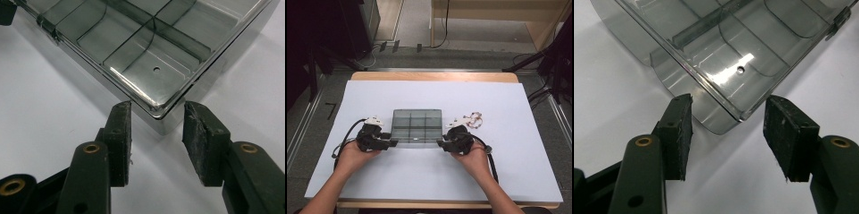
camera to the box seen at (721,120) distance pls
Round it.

13 centimetres

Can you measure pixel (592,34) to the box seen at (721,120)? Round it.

11 centimetres

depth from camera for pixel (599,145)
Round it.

11 centimetres

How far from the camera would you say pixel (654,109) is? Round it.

12 centimetres

